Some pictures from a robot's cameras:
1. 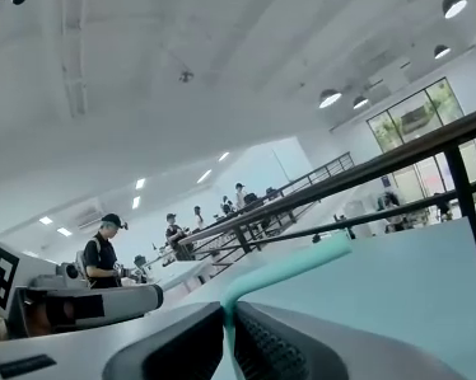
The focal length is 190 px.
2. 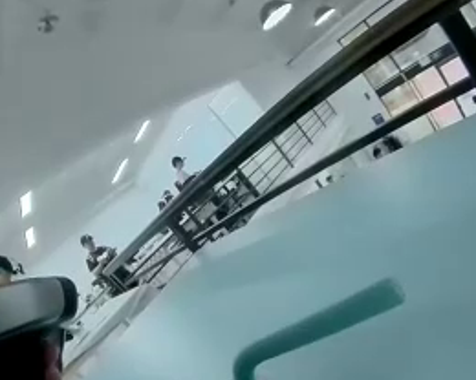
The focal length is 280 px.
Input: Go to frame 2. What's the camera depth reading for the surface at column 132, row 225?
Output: approx. 20.2 ft
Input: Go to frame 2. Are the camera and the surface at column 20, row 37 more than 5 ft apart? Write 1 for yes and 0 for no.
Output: 1
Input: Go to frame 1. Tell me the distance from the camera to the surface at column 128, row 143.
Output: approx. 9.3 ft
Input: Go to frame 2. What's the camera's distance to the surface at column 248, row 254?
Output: approx. 2.6 ft
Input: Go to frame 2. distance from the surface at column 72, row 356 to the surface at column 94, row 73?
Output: approx. 11.0 ft
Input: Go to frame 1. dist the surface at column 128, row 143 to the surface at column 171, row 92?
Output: approx. 4.4 ft
